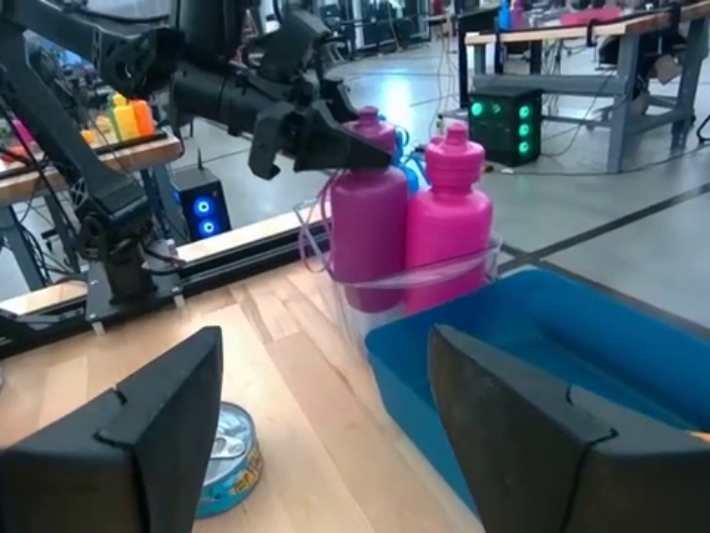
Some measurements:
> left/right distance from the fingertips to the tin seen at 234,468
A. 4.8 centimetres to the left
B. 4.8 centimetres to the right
A
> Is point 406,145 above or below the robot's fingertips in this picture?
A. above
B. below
A
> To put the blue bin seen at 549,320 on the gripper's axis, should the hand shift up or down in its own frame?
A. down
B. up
A
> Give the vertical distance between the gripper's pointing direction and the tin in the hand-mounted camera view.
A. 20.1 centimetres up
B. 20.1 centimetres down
B
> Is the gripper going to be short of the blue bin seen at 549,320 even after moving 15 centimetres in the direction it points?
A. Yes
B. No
A
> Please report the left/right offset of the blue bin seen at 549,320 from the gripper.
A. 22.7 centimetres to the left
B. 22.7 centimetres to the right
B
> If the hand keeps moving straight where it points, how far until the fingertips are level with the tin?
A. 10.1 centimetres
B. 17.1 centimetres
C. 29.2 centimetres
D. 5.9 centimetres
B
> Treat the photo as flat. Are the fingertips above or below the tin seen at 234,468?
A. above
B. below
A
